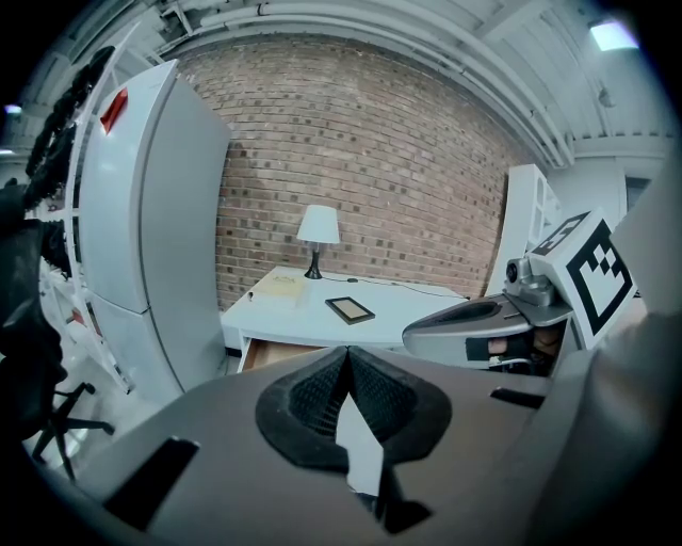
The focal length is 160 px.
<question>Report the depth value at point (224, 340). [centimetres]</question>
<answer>96</answer>
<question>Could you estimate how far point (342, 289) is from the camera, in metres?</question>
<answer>0.75</answer>
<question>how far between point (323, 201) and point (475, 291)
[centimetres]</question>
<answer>154</answer>
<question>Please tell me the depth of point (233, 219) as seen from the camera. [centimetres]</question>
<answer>82</answer>
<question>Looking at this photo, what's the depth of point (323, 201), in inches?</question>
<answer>34</answer>
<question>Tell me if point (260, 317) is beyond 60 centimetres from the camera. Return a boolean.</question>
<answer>False</answer>
